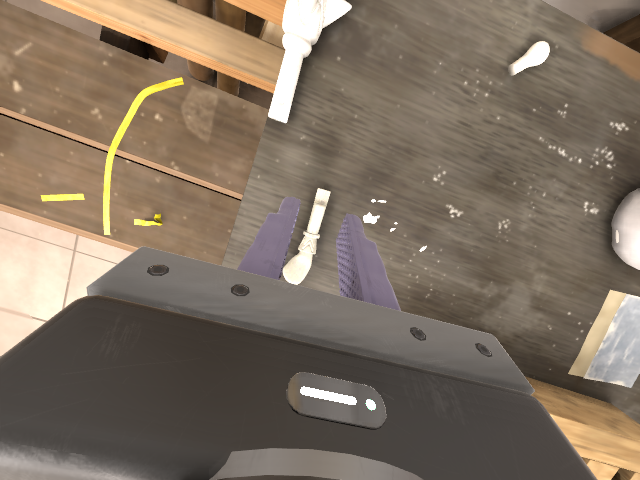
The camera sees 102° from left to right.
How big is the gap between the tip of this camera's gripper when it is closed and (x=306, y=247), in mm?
35

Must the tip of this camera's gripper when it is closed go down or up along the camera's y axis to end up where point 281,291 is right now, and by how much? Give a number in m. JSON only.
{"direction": "down", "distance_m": 0.028}

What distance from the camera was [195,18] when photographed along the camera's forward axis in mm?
284

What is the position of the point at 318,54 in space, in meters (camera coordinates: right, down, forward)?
(-0.001, -0.138, 0.193)

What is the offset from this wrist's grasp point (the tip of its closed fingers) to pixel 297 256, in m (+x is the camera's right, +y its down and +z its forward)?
(-0.018, 0.027, 0.029)

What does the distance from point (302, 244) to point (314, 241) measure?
0.010 metres

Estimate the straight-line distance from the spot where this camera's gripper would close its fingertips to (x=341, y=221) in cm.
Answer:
4.0

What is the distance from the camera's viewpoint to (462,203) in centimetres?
22.3

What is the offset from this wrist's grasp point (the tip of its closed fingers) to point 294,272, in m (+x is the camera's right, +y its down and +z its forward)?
(-0.020, 0.040, 0.026)

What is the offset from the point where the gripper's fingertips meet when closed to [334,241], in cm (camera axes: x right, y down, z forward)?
(1.3, 1.5, 3.9)

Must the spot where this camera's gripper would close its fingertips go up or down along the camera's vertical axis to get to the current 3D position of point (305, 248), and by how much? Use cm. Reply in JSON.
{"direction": "down", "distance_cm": 2.0}

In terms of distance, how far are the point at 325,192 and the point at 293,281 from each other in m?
0.076

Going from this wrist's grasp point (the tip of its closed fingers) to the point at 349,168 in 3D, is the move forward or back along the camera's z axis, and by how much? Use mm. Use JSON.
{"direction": "forward", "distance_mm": 27}

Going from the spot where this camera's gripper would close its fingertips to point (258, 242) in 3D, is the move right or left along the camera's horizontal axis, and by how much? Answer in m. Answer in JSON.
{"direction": "left", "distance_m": 0.026}

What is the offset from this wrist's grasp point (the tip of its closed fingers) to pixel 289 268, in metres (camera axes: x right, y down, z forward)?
(-0.024, 0.037, 0.027)

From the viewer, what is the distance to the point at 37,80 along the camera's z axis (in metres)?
0.358

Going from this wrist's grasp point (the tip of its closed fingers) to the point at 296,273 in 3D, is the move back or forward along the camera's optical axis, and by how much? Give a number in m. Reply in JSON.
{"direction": "forward", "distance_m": 0.027}

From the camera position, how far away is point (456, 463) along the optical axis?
45mm

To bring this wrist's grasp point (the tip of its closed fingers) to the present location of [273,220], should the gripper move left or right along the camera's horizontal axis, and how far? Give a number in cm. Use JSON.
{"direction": "left", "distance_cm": 2.4}
